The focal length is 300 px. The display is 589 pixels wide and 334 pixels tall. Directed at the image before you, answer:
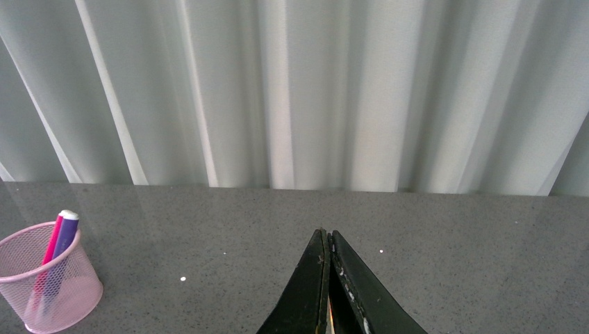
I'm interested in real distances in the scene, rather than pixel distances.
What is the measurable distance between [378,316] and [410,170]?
61.9 cm

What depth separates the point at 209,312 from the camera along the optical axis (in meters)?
0.38

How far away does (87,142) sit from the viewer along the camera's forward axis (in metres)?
0.63

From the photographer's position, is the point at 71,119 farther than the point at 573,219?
Yes

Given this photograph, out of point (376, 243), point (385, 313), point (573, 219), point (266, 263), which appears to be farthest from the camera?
point (573, 219)

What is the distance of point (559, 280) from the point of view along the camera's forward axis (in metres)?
0.41

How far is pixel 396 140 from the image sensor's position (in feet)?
1.81

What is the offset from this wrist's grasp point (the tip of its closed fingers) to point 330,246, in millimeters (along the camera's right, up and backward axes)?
(2, 2, 13)

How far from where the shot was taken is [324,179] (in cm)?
64.6

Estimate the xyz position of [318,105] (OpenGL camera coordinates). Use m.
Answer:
(0.041, 0.125, -0.551)

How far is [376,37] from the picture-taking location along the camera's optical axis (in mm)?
472

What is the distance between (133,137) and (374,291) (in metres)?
0.62

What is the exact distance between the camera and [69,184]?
0.67 meters

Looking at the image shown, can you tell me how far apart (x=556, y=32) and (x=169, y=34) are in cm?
64.2

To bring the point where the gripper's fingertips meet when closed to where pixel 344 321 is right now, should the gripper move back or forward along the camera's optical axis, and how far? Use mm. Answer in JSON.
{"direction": "back", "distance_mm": 25}

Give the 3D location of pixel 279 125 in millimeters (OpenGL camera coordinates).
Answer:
(-30, 90, -557)

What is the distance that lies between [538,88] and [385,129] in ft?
0.89

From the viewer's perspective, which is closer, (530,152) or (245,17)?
(245,17)

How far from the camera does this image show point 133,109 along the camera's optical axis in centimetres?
56.1

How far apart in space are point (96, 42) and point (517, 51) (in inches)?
26.90

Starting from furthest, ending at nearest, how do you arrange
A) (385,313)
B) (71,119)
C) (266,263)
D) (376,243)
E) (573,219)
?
(71,119) → (573,219) → (376,243) → (266,263) → (385,313)

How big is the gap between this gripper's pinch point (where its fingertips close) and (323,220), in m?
0.44

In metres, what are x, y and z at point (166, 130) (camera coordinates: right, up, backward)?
(-0.265, 0.090, -0.616)

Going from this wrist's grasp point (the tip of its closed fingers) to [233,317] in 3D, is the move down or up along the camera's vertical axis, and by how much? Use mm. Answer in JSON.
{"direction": "down", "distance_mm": 155}

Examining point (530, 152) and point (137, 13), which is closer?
point (137, 13)

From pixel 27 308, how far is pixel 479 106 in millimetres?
685

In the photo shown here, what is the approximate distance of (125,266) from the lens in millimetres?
453
